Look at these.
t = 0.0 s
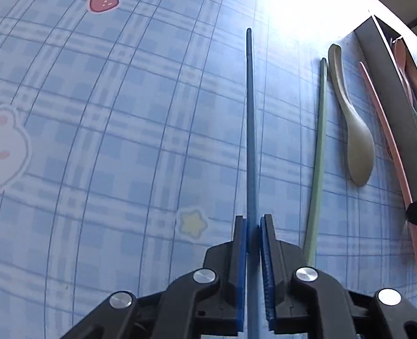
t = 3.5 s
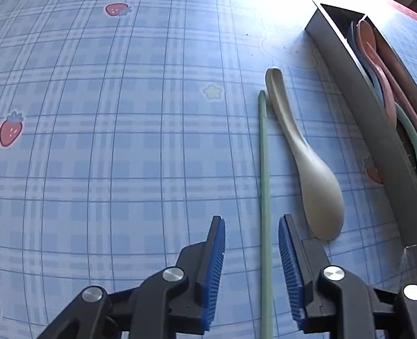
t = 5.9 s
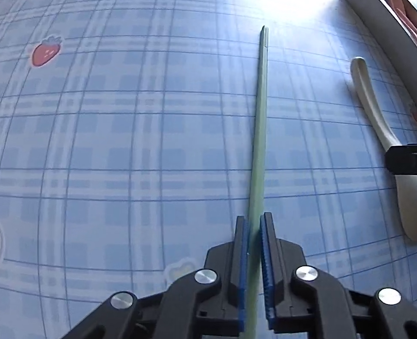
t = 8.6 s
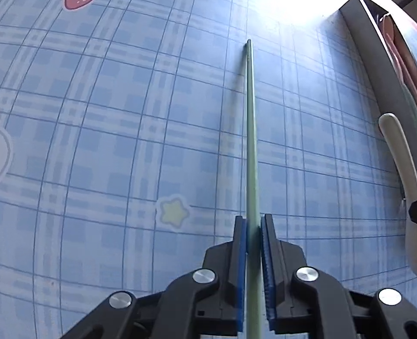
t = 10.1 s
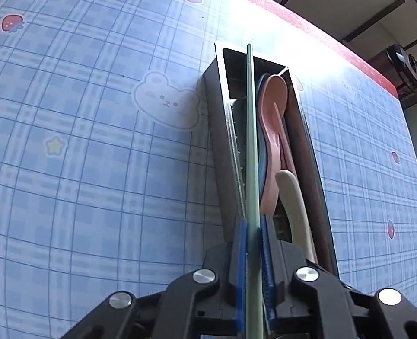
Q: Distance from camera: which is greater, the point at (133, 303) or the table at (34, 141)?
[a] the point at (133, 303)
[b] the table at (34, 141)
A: [b]
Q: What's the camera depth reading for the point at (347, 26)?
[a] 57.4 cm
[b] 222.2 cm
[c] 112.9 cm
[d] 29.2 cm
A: [c]
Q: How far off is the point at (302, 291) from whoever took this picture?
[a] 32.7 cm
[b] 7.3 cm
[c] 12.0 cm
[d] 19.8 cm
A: [b]
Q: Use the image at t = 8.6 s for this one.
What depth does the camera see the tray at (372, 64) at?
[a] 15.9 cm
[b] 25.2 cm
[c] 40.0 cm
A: [b]
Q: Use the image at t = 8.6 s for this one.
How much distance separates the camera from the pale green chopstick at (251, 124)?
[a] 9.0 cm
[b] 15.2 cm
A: [b]
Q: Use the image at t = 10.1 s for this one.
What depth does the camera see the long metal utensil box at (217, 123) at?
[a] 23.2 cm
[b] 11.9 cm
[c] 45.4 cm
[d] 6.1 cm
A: [a]
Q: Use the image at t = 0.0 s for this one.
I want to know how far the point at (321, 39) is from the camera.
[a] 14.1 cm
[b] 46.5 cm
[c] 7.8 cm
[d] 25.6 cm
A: [d]
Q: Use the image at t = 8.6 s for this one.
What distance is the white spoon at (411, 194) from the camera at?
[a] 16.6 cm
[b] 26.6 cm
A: [a]
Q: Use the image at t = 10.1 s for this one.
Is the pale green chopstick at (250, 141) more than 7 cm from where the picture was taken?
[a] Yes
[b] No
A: [a]
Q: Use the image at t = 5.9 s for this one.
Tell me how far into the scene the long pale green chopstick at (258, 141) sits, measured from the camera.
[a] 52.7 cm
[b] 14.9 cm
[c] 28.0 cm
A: [b]
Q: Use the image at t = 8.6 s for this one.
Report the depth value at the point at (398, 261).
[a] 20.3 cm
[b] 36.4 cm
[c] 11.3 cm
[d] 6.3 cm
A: [a]
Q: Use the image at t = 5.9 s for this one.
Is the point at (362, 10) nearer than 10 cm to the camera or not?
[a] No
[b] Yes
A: [a]
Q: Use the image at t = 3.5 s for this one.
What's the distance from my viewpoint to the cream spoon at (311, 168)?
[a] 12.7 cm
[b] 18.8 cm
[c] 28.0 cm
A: [b]
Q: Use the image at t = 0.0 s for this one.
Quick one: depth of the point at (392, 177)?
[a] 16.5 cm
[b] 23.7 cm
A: [b]
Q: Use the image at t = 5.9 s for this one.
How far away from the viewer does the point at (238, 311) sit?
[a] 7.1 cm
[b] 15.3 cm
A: [a]
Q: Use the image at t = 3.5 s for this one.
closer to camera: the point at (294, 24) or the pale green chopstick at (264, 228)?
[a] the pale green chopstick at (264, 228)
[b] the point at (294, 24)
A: [a]
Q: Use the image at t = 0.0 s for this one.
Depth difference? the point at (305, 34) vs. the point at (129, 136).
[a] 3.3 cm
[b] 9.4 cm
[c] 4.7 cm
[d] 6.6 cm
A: [b]
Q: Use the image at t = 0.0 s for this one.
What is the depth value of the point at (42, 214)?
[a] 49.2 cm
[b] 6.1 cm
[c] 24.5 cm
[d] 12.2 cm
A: [d]
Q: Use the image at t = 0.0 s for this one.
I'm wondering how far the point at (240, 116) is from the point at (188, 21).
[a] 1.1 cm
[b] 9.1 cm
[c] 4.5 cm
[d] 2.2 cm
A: [b]
